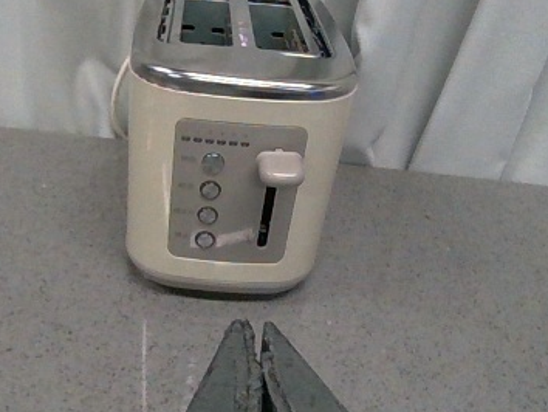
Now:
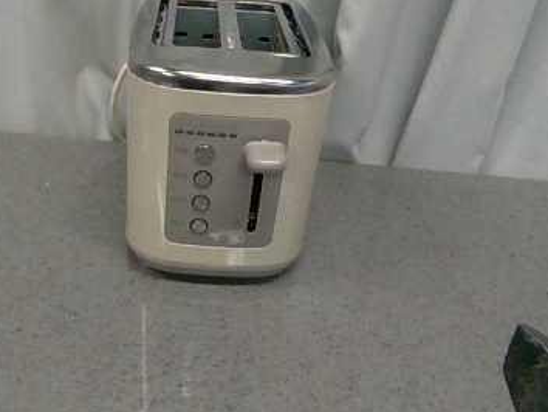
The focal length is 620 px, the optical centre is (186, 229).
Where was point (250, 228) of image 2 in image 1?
[260, 242]
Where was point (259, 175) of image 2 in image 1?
[272, 188]
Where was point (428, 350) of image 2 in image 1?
[450, 378]
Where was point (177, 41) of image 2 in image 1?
[184, 35]
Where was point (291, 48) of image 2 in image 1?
[309, 47]
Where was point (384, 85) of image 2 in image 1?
[404, 85]
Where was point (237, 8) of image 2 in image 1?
[250, 0]
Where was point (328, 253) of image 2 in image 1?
[342, 266]
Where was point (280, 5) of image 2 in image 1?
out of view
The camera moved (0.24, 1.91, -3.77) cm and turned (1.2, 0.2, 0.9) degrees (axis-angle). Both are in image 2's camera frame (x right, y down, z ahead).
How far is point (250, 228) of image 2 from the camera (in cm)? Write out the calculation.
Same point in image 1: (260, 242)
Lens distortion: small
With the camera's turn undone = (260, 242) rotated by (-1.2, -0.2, -0.9) degrees = (258, 254)
Shift in y = 254 - 228 = 26 px
Pixels from centre = 254 - 229 = 25 px
Depth = (focal length * move down - pixels from centre * move ahead) / shift = (620 * 1.91 - 25 * (-3.77)) / 26 = (1184.2 - (-94.25)) / 26 = 1278.45 / 26 = 49.2 cm
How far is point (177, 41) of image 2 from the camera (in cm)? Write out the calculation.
Same point in image 1: (184, 35)
Lens distortion: small
With the camera's turn undone = (184, 35) rotated by (-1.2, -0.2, -0.9) degrees = (179, 49)
Shift in y = 49 - 41 = 8 px, too small to triangulate
Estimated depth ≈ 47.9 cm
